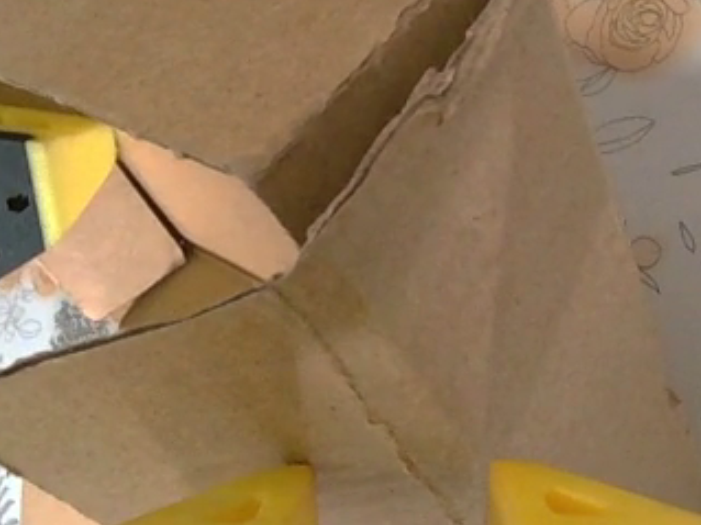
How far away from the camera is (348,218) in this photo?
0.077 meters

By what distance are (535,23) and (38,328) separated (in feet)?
1.184

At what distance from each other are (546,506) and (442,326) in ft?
0.066

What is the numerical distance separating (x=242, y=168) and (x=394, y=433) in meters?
0.032

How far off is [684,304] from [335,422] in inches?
5.65

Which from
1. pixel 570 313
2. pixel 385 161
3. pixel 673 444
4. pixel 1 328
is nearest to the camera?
pixel 385 161

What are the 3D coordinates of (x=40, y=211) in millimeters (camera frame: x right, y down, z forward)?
(-87, -15, 245)

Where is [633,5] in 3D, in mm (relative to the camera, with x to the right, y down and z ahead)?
(76, -69, 221)

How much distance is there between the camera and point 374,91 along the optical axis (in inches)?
3.12

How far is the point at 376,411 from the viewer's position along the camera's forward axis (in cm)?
8.6

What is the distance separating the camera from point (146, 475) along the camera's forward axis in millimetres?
105

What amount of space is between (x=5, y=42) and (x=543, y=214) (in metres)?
0.077

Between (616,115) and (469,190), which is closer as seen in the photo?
(469,190)

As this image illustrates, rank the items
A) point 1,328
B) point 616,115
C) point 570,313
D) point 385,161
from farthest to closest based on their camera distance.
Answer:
point 1,328
point 616,115
point 570,313
point 385,161

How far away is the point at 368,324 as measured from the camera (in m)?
0.081

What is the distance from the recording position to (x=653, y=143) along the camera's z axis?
214 millimetres

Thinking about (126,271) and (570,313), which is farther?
(126,271)

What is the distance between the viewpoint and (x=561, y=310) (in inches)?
4.37

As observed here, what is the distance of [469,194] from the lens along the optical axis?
0.292 feet

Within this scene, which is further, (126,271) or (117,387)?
(126,271)

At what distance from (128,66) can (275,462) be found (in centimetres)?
4.7

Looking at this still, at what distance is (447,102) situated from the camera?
8.2 cm

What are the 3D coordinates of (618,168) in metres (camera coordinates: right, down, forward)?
(0.070, -0.025, 0.220)
